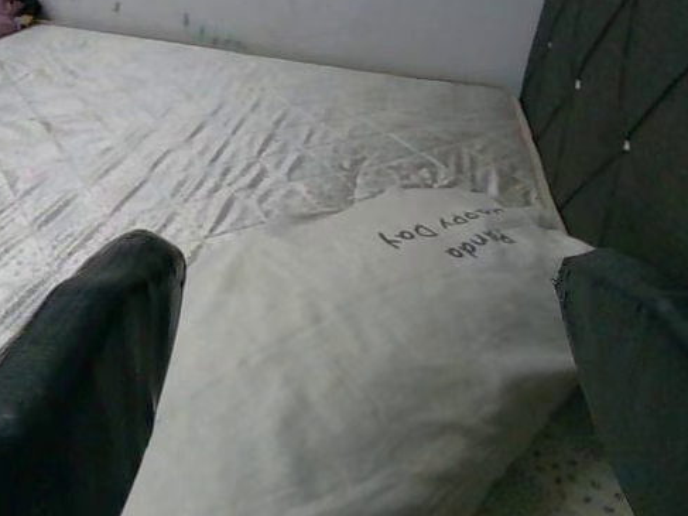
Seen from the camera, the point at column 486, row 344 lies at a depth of 45 cm.
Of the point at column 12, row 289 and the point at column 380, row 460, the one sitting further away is the point at column 12, row 289.
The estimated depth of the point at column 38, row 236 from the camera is 73 cm.
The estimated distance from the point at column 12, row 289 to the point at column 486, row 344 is 53 cm.
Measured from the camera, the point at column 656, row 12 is 67 cm away.
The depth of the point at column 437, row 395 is 40 cm.
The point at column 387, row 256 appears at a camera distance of 49 cm.
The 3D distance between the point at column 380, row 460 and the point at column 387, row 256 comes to 18 cm.
